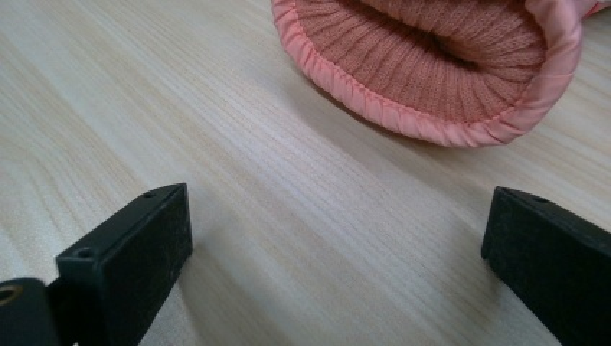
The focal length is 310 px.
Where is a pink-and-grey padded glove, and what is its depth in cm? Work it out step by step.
Position in the image: (450, 68)
Edges: (304, 73), (572, 73)
Size in pixels = 572 − 304 = 268 px
Physical size ≈ 7.8 cm
Distance = focal length × physical size / size in pixels = 310 × 7.8 / 268 = 9.0 cm
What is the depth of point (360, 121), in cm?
12.1
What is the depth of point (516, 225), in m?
0.074
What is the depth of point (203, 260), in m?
0.098
